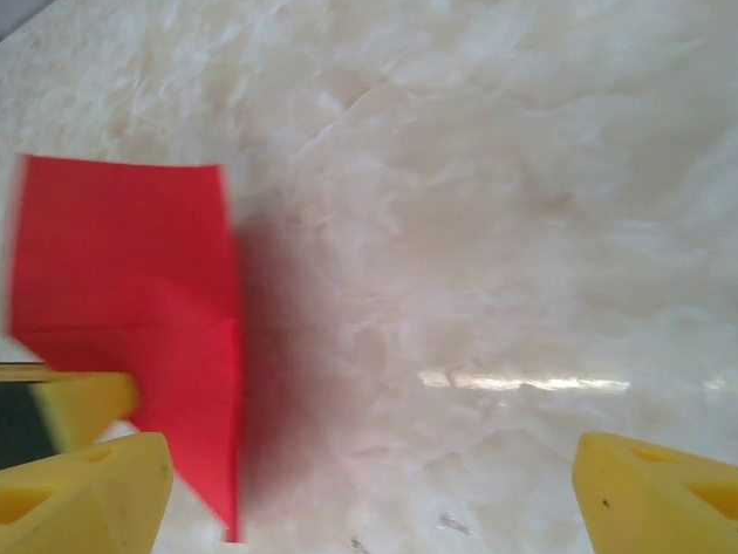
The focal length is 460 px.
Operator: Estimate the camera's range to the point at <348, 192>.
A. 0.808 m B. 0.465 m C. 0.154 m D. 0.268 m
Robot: D
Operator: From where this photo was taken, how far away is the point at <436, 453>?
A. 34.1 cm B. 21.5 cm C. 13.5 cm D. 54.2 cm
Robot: B
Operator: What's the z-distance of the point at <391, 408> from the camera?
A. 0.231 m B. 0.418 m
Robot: A
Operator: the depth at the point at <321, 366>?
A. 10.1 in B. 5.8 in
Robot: A
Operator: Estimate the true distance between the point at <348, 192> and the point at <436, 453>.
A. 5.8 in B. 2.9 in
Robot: A
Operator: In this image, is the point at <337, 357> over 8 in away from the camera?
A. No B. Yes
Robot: B
